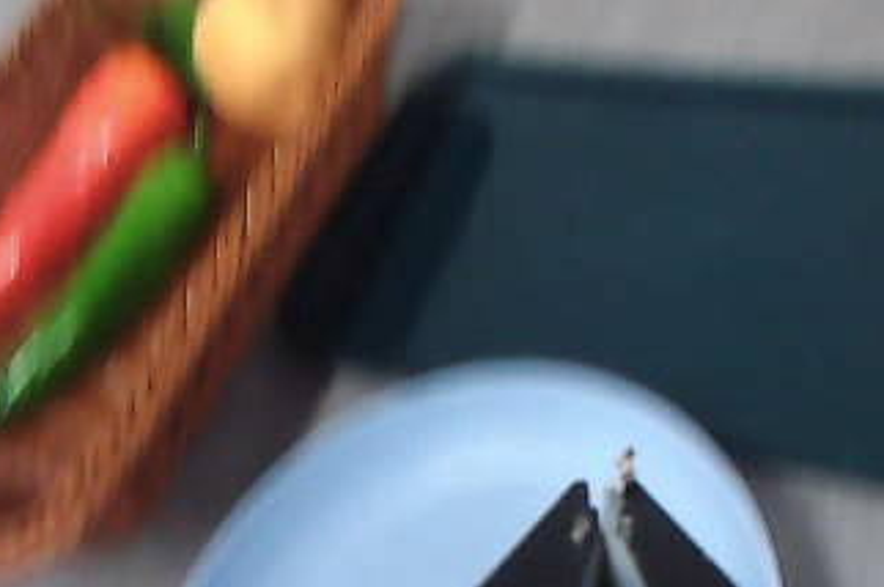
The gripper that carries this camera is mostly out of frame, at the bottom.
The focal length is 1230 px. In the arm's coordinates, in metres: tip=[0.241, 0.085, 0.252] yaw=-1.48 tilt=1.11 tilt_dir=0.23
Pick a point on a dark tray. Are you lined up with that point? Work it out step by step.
Dark tray: at (761, 267)
Going straight down, the gripper lands: below the picture
Error right in the picture ≈ -0.003 m
Error up in the picture ≈ 0.228 m
Picture right, in the arm's axes = (cos(yaw), sin(yaw)) = (cos(-1.48), sin(-1.48)) = (0.091, -0.996)
Picture up, in the arm's axes = (-sin(yaw), cos(yaw)) = (0.996, 0.091)
Move = error right · picture right + error up · picture up = -0.003 · (0.091, -0.996) + 0.228 · (0.996, 0.091) = (0.227, 0.024) m
New position = tip + move = (0.241, 0.085) + (0.227, 0.024) = (0.468, 0.109) m
Distance to move = √(0.227² + 0.024²) = 0.228 m
Lined up (within 0.02 m)? 0.228 ≥ 0.02, so no
